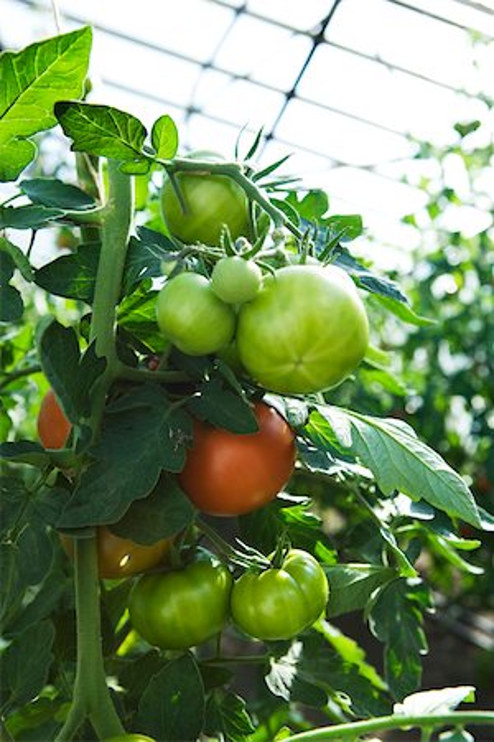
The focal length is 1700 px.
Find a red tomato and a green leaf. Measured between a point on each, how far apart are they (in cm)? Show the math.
Red tomato: at (239, 465), depth ~ 104.2 cm
Green leaf: at (402, 462), depth ~ 102.8 cm
Offset across the image ~ 9.9 cm
Depth offset = 104.2 - 102.8 = 1.4 cm
Straight-line distance = sqrt(offset across the image**2 + depth offset**2) = sqrt(9.9**2 + 1.4**2) = 10.0 cm
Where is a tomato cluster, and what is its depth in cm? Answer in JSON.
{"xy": [224, 597], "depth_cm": 110.7}
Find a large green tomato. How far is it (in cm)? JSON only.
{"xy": [303, 330], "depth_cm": 95.1}
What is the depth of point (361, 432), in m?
1.036
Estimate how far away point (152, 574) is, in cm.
112.7
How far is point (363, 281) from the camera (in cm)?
113.2
